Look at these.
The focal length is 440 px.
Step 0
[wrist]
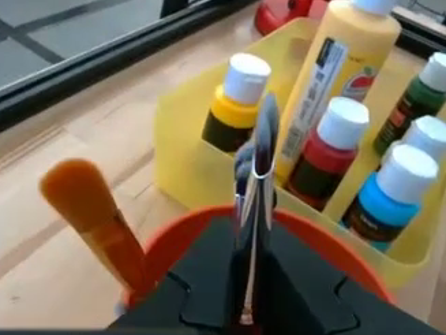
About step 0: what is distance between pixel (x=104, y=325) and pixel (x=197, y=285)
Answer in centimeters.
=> 18.8
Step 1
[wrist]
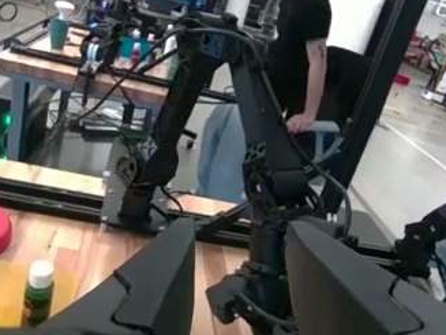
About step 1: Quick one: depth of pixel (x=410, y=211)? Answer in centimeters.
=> 348.0
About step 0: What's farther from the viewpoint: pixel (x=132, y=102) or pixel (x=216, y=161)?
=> pixel (x=132, y=102)
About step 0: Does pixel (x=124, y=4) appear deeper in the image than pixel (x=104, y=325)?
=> yes
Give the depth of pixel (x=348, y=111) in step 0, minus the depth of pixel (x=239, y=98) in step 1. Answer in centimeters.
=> -34.3
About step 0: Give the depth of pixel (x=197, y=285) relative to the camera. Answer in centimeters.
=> 7.1
